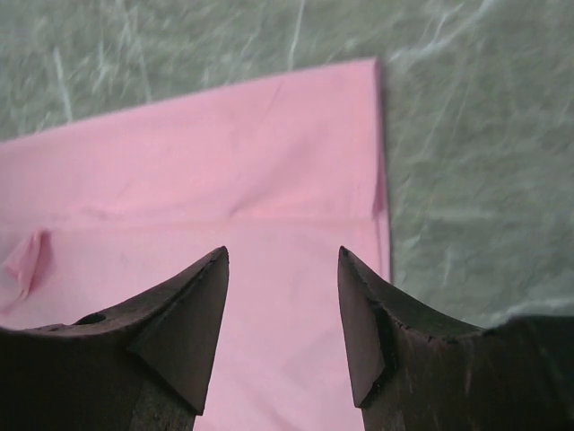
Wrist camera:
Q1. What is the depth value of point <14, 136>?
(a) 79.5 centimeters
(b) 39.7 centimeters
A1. b

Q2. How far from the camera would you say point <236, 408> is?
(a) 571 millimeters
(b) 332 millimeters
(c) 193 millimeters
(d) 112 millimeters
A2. b

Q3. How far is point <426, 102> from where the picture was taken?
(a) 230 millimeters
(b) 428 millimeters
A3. a

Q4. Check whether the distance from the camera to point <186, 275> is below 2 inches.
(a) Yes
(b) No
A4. b

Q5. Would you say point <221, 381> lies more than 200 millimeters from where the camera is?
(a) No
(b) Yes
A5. b

